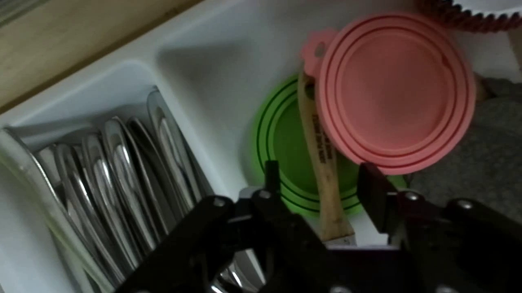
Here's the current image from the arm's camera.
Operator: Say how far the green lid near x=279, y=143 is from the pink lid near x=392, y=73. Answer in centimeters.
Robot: about 7.4 centimeters
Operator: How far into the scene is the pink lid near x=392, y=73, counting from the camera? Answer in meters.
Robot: about 0.165 meters
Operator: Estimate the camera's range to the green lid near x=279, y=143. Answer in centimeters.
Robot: about 18.4 centimeters
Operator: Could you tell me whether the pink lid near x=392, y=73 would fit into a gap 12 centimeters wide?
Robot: yes
